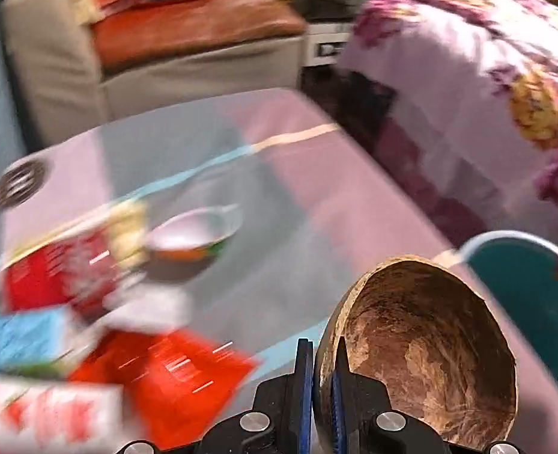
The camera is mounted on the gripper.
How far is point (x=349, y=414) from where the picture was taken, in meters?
0.079 m
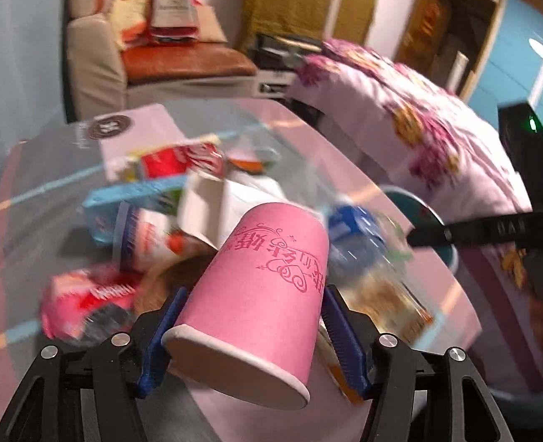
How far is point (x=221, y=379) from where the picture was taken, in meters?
0.078 m
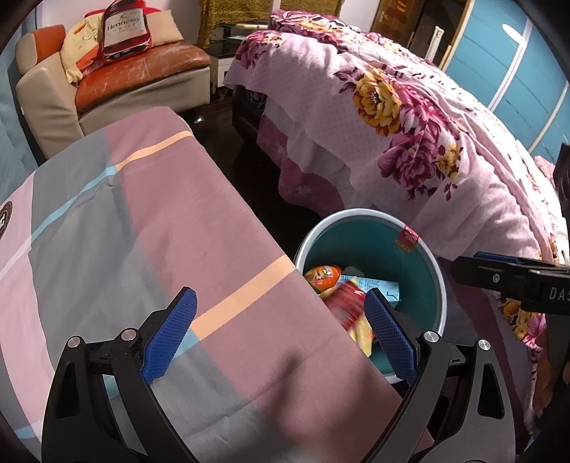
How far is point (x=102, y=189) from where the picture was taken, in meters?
0.183 m
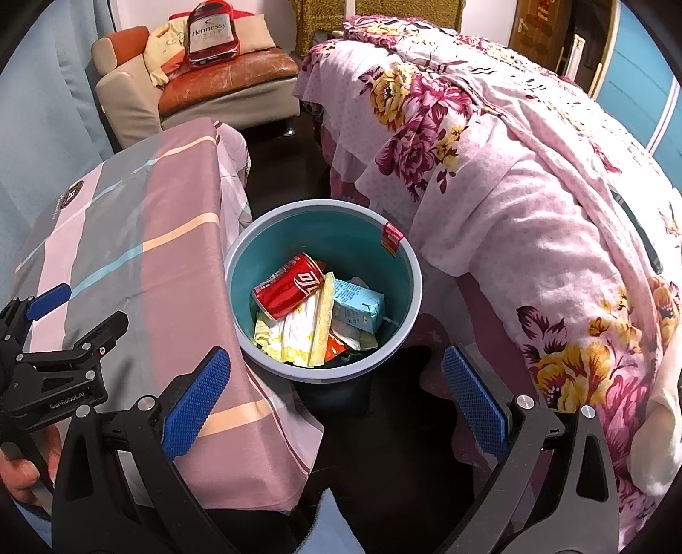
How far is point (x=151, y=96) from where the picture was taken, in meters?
0.766 m
